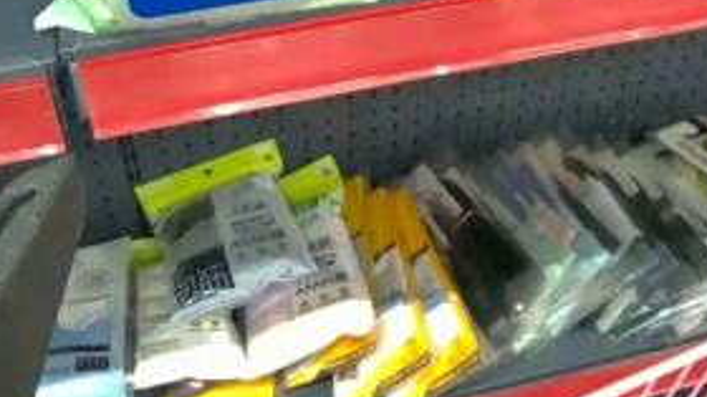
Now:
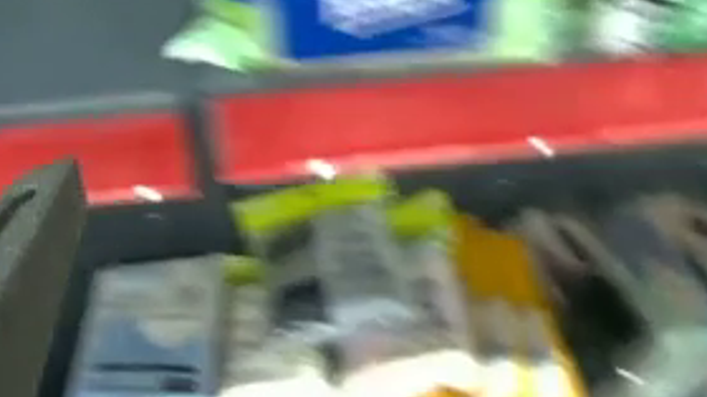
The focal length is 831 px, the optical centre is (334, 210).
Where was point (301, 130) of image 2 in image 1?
[162, 83]
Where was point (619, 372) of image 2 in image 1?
[511, 307]
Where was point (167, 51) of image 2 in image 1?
[38, 24]
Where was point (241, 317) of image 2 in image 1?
[149, 294]
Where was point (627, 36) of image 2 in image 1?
out of view
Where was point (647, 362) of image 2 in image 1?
[535, 295]
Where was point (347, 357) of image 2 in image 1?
[253, 319]
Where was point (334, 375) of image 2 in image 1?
[242, 337]
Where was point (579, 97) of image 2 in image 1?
[417, 31]
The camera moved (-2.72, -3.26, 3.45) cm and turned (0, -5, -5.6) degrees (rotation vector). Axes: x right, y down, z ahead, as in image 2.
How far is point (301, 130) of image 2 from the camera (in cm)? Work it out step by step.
Same point in image 1: (162, 83)
Lens distortion: small
Without the rotation = (162, 83) rotated by (0, 5, 5.6) degrees = (249, 72)
Shift in y = 72 - 130 = -58 px
Pixels from centre = 72 - 210 = -138 px
Depth = (focal length × move down - pixels from centre × move ahead) / shift = (831 × (-3.26) - (-138) × 3.45) / (-58) = (-2709.06 - (-476.1)) / (-58) = -2232.96 / (-58) = 38.5 cm
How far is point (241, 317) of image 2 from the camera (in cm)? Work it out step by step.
Same point in image 1: (149, 294)
Lens distortion: small
Without the rotation = (149, 294) rotated by (0, 5, 5.6) degrees = (217, 278)
Shift in y = 278 - 317 = -39 px
Pixels from centre = 278 - 210 = 68 px
Depth = (focal length × move down - pixels from centre × move ahead) / shift = (831 × (-3.26) - 68 × 3.45) / (-39) = (-2709.06 - 234.6) / (-39) = -2943.66 / (-39) = 75.5 cm
